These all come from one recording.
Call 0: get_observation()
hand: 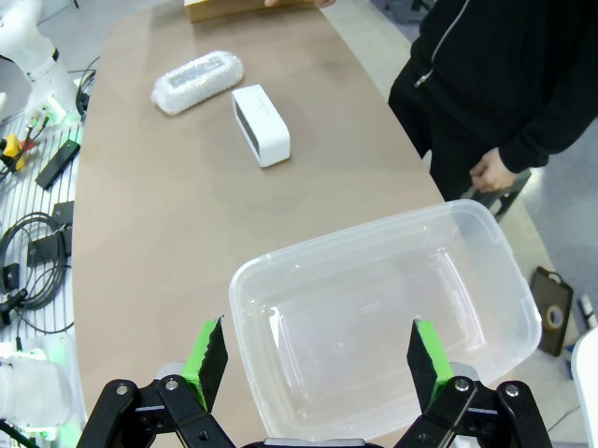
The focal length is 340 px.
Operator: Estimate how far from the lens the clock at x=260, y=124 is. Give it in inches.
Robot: 19
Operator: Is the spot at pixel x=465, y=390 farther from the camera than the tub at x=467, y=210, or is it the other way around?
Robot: tub at x=467, y=210
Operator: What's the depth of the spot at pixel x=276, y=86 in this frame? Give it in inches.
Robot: 24
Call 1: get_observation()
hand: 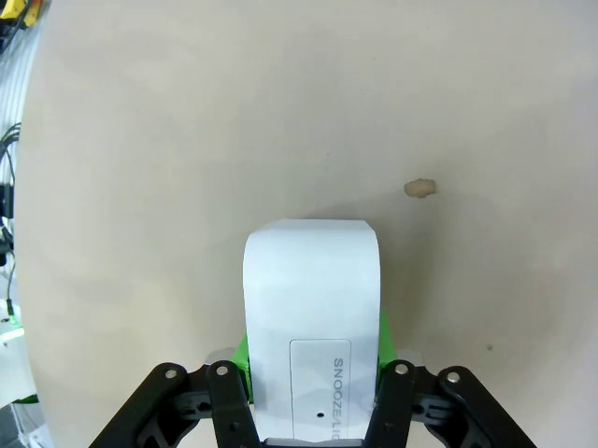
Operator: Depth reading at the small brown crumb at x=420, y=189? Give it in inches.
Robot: 6
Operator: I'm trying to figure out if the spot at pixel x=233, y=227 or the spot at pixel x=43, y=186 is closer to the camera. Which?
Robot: spot at pixel x=233, y=227
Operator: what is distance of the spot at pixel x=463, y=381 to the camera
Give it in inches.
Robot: 4
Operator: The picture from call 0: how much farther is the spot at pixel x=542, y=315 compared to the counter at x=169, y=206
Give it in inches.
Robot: 31
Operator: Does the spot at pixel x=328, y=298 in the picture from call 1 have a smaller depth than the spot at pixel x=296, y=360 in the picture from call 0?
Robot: yes
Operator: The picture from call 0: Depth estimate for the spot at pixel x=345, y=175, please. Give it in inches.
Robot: 20
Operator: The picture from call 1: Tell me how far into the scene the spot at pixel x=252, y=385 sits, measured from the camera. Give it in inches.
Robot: 4
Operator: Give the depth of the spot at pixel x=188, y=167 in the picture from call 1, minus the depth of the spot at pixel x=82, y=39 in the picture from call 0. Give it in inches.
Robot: -82
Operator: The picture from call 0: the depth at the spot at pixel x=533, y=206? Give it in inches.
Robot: 62
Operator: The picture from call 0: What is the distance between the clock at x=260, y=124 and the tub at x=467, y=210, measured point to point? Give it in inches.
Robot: 12
